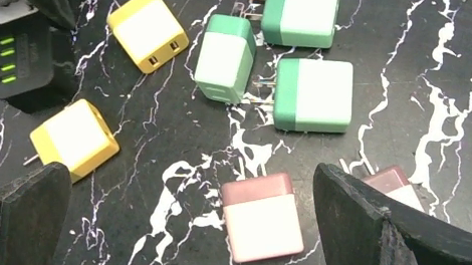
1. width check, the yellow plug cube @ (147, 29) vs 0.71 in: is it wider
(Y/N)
Y.
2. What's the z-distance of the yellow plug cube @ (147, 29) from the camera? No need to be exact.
12 in.
